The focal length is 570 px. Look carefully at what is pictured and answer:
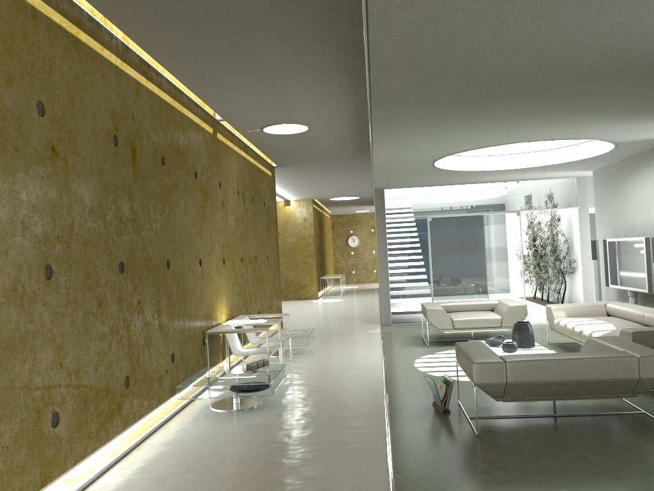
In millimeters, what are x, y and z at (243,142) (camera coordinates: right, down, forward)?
(-1310, -1621, 8900)

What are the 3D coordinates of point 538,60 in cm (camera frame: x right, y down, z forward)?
(143, -125, 384)

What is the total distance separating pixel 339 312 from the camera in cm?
1400

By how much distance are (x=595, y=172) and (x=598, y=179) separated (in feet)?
0.58

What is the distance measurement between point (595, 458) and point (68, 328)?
141 inches

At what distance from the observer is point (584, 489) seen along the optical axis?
3347 millimetres

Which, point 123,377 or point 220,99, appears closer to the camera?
point 123,377

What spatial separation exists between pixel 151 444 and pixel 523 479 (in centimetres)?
288

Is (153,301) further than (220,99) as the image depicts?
No

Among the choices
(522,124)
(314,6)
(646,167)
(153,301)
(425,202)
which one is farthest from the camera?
(425,202)

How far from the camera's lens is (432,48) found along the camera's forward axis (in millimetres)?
3507

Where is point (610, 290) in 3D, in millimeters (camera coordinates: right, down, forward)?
(4822, 765, 9621)

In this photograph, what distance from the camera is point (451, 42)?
3414 mm

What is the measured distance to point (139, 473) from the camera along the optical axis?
3.98m

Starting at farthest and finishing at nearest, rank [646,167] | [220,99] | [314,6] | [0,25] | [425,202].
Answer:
1. [425,202]
2. [646,167]
3. [220,99]
4. [314,6]
5. [0,25]

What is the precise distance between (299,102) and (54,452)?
4685 millimetres

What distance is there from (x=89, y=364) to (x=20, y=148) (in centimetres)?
152

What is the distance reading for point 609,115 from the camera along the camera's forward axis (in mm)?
5663

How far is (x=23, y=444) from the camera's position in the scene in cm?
314

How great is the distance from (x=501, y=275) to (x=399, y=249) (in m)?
2.04

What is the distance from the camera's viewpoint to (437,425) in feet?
15.4

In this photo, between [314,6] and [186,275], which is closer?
[314,6]

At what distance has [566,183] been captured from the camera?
432 inches
